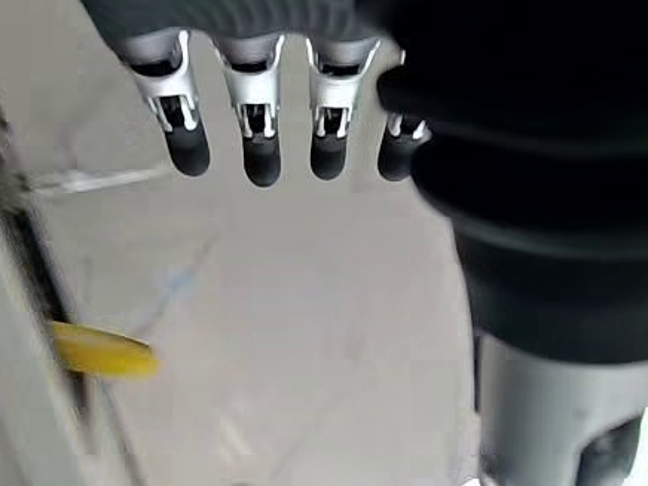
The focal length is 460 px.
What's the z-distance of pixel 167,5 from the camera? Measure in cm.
7.8 cm
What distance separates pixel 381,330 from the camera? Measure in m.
0.967 m
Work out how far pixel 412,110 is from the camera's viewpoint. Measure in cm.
6.7 cm
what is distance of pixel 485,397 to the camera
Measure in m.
0.093 m
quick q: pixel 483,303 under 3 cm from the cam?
No
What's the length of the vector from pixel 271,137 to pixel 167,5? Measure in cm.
10.2 cm
